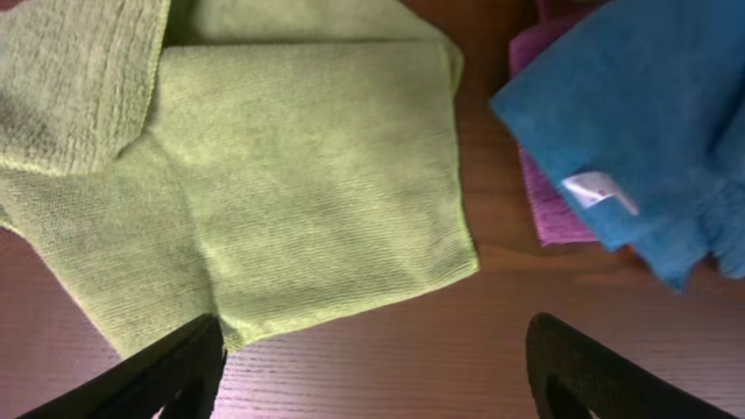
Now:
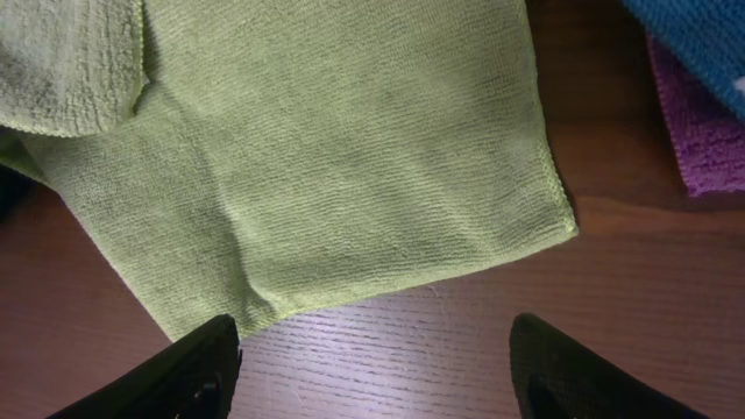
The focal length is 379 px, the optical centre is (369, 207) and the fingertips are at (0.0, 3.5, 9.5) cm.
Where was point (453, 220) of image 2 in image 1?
[397, 259]
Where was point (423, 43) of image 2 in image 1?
[387, 134]
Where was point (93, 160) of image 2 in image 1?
[67, 196]
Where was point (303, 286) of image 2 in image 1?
[274, 314]
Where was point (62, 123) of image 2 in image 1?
[58, 164]
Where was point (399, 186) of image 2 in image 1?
[357, 233]
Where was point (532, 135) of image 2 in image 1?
[453, 202]
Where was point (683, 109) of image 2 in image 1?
[538, 192]
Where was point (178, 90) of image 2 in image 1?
[169, 140]
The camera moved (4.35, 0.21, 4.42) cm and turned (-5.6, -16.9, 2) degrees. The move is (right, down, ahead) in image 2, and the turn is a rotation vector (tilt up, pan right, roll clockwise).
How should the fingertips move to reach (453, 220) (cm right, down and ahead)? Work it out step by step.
In image 1: (397, 259)
Lens distortion: small
With the camera's turn undone = (397, 259) rotated by (5.6, 16.9, -2) degrees = (516, 221)
Shift in x = 516 − 453 = 63 px
Pixels from centre = 516 − 369 = 147 px
Depth = (focal length × move right − pixels from centre × move ahead) / shift = (379 × 4.35 − 147 × 4.42) / 63 = (1648.65 − 649.74) / 63 = 998.91 / 63 = 15.9 cm
Right of the camera = (x − centre x) × depth / focal length = (453 − 369) × 15.9 / 379 = 3.5 cm
Down from the camera = (y − centre y) × depth / focal length = (220 − 207) × 15.9 / 379 = 0.5 cm
From the fingertips = (right, down, depth) − fingertips = (3.5, 0.5, 15.9) − (0.0, 3.5, 9.5) = (3.5, -3.0, 6.4) cm
Is that point where the fingertips would close? no
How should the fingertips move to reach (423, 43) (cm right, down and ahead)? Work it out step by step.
In image 1: (387, 134)
Lens distortion: small
With the camera's turn undone = (387, 134) rotated by (5.6, 16.9, -2) degrees = (503, 86)
Shift in x = 503 − 423 = 80 px
Pixels from centre = 503 − 369 = 134 px
Depth = (focal length × move right − pixels from centre × move ahead) / shift = (379 × 4.35 − 134 × 4.42) / 80 = (1648.65 − 592.28) / 80 = 1056.37 / 80 = 13.2 cm
Right of the camera = (x − centre x) × depth / focal length = (423 − 369) × 13.2 / 379 = 1.9 cm
Down from the camera = (y − centre y) × depth / focal length = (43 − 207) × 13.2 / 379 = -5.7 cm
From the fingertips = (right, down, depth) − fingertips = (1.9, -5.7, 13.2) − (0.0, 3.5, 9.5) = (1.9, -9.2, 3.7) cm
Is that point where the fingertips would close? no
